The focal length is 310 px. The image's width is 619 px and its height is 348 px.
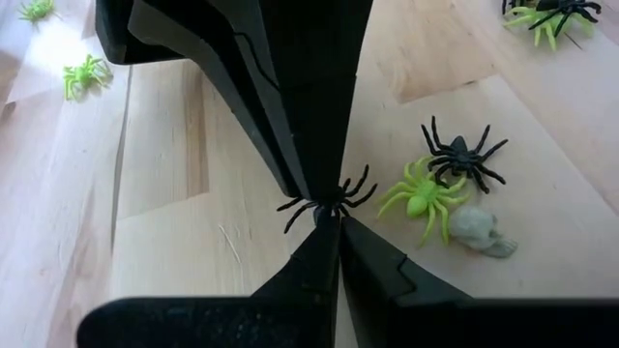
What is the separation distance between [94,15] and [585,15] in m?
0.29

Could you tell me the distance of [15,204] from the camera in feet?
0.49

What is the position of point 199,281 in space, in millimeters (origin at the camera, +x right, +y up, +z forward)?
(-41, -38, 113)

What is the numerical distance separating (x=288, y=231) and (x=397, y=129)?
60mm

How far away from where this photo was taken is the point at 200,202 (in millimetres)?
130

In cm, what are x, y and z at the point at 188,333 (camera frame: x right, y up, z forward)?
(-1.4, -1.8, 3.6)

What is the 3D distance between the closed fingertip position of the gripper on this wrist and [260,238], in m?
0.03

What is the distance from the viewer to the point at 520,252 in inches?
3.79

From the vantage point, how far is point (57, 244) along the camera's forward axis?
0.441 feet

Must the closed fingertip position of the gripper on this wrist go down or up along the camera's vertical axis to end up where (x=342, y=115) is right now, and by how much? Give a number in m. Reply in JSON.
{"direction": "up", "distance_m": 0.037}

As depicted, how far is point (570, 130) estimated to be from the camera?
112mm

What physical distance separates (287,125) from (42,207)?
0.14 meters

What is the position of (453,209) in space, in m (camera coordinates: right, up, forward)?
(0.048, -0.011, 0.105)

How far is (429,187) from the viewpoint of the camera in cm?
10.8

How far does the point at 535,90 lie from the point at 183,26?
5.17 inches

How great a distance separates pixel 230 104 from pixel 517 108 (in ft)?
0.36

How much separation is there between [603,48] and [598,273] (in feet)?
0.31

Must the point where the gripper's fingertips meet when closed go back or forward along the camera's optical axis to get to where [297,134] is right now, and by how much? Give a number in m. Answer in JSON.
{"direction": "back", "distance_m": 0.021}

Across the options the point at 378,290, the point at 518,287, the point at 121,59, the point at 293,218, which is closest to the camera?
the point at 378,290

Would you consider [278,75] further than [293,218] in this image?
No

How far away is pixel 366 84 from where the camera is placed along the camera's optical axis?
143mm

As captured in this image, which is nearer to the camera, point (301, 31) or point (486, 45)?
point (301, 31)

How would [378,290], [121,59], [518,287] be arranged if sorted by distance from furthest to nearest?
1. [121,59]
2. [518,287]
3. [378,290]

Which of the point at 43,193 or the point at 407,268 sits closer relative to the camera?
the point at 407,268

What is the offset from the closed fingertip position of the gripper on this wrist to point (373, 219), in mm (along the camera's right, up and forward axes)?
(12, 4, 1)

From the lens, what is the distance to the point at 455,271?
3.85 inches

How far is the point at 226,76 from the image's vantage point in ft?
0.33
